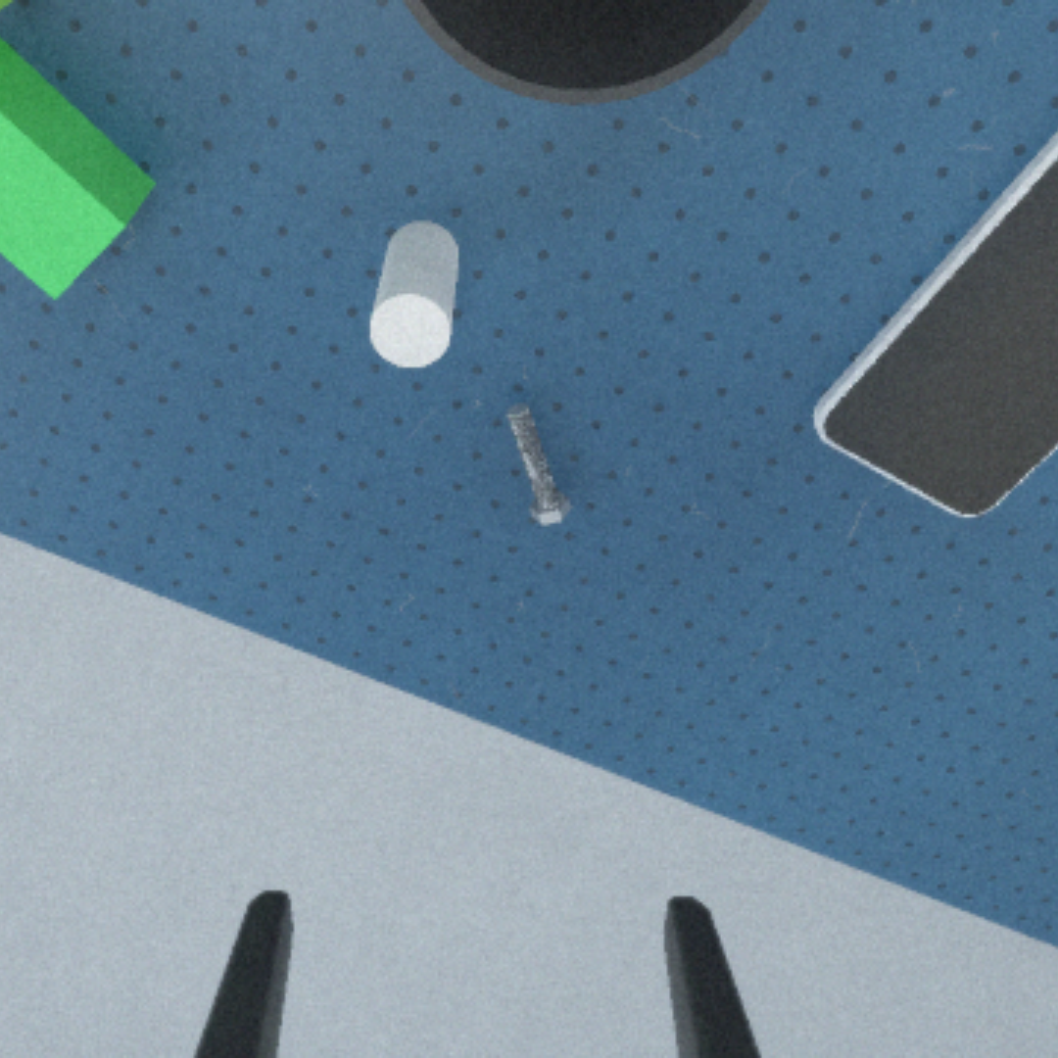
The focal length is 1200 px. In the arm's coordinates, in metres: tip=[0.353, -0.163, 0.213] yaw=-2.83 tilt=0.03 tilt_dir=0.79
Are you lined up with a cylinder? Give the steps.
Cylinder: pixel (415, 295)
Going straight down, the gripper lands at: (509, 89)
Gap right in the image ~ -0.024 m
Gap up in the image ~ -0.039 m
Image right, in the arm's axes = (cos(yaw), sin(yaw)) = (cos(-2.83), sin(-2.83)) = (-0.952, -0.307)
Image up, in the arm's axes = (-sin(yaw), cos(yaw)) = (0.307, -0.952)
Move = gap right * image right + gap up * image up = -0.024 * (-0.952, -0.307) + (-0.039) * (0.307, -0.952) = (0.011, 0.044) m
Goal = tip + move = (0.353, -0.163) + (0.011, 0.044) = (0.364, -0.119) m
Distance to move = sqrt(0.011**2 + 0.044**2) = 0.045 m
Lined up (within 0.02 m)? 0.045 >= 0.02, so no
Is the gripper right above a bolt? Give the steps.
Bolt: pixel (536, 468)
Going straight down, the gripper lands at: (509, 89)
Gap right in the image ~ 0.011 m
Gap up in the image ~ -0.124 m
Image right, in the arm's axes = (cos(yaw), sin(yaw)) = (cos(-2.83), sin(-2.83)) = (-0.952, -0.307)
Image up, in the arm's axes = (-sin(yaw), cos(yaw)) = (0.307, -0.952)
Move = gap right * image right + gap up * image up = 0.011 * (-0.952, -0.307) + (-0.124) * (0.307, -0.952) = (-0.049, 0.115) m
Goal = tip + move = (0.353, -0.163) + (-0.049, 0.115) = (0.304, -0.048) m
Distance to move = sqrt((-0.049)**2 + 0.115**2) = 0.125 m
Lined up (within 0.02 m)? 0.125 >= 0.02, so no
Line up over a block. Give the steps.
Block: pixel (16, 163)
Going straight down, the gripper lands at: (509, 89)
Gap right in the image ~ -0.136 m
Gap up in the image ~ -0.009 m
Image right, in the arm's axes = (cos(yaw), sin(yaw)) = (cos(-2.83), sin(-2.83)) = (-0.952, -0.307)
Image up, in the arm's axes = (-sin(yaw), cos(yaw)) = (0.307, -0.952)
Move = gap right * image right + gap up * image up = -0.136 * (-0.952, -0.307) + (-0.009) * (0.307, -0.952) = (0.127, 0.050) m
Goal = tip + move = (0.353, -0.163) + (0.127, 0.050) = (0.480, -0.113) m
Distance to move = sqrt(0.127**2 + 0.050**2) = 0.136 m
Lined up to begin with (within 0.02 m)? 0.136 >= 0.02, so no
